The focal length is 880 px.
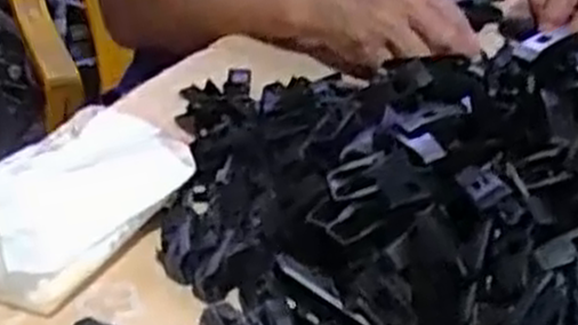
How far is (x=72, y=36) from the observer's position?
2042 mm

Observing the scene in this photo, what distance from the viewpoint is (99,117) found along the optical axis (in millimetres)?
523

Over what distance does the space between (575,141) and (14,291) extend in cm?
29.9

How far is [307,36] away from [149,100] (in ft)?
0.533

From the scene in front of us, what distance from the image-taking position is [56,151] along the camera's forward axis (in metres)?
0.510

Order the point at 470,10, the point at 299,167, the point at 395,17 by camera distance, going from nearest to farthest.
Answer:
the point at 299,167
the point at 395,17
the point at 470,10

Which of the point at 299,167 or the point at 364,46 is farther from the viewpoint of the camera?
the point at 364,46

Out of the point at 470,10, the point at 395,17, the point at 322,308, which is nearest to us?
the point at 322,308

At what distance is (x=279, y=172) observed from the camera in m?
0.512

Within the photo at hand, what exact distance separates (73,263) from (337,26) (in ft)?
1.119

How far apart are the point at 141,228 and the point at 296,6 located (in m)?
0.283

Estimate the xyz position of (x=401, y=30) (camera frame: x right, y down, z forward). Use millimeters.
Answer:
(86, -101, 689)

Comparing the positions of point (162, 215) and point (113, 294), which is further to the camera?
point (162, 215)

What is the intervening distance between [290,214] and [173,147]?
0.093 metres

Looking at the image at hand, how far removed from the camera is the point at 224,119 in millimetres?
611

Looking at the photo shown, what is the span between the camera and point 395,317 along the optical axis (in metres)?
0.429

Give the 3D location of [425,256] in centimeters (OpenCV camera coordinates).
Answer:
(6.7, 4.7, 43.7)

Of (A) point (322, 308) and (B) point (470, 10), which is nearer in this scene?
(A) point (322, 308)

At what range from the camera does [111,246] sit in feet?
1.558

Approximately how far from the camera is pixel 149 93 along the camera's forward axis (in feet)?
2.223

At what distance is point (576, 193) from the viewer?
44.7cm

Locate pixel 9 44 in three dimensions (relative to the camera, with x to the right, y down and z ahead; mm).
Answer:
(-621, -262, 1968)

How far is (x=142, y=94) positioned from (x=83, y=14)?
134.1cm
